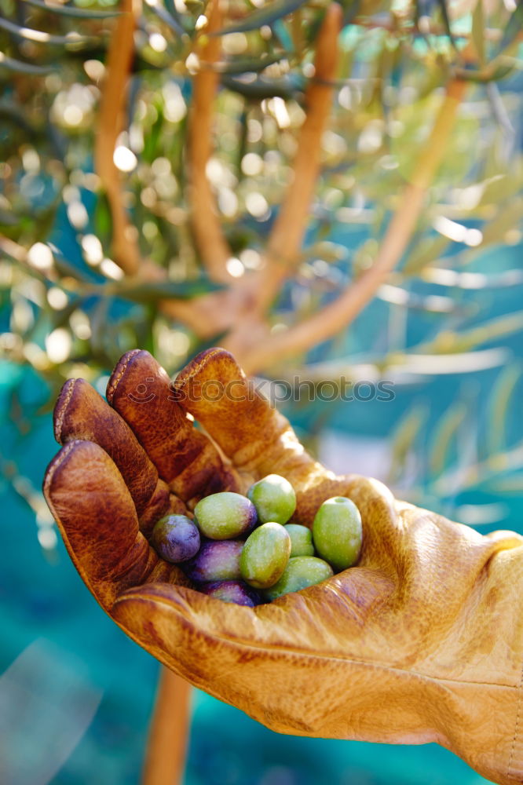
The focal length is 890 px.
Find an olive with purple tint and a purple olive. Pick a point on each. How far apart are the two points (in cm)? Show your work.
Olive with purple tint: at (224, 516), depth ≈ 27.5 cm
Purple olive: at (232, 593), depth ≈ 26.2 cm
Offset across the image ≈ 2.1 cm
Depth offset = 27.5 − 26.2 = 1.3 cm
Distance = √(offset across the image² + depth offset²) = √(2.1² + 1.3²) = 2.5 cm
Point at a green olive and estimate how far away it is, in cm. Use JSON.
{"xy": [338, 532], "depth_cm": 27.9}
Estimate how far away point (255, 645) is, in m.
0.239
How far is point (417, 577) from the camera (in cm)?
26.2
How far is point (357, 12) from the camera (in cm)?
39.3
